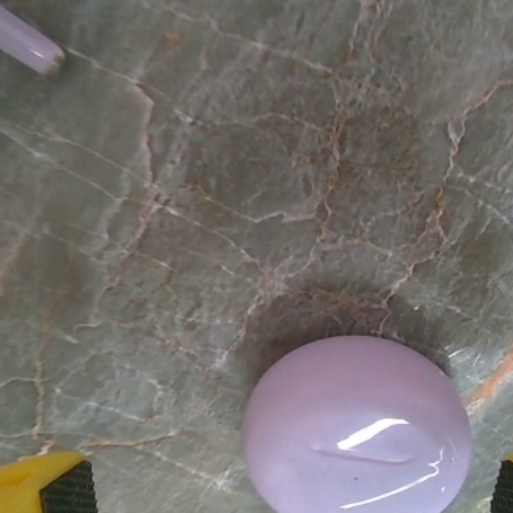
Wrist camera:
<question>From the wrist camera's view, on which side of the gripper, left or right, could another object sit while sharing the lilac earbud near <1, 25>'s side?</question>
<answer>left</answer>
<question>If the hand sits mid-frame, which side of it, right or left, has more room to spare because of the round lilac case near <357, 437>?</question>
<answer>left</answer>
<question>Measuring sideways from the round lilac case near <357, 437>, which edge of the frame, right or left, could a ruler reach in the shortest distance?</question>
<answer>right</answer>
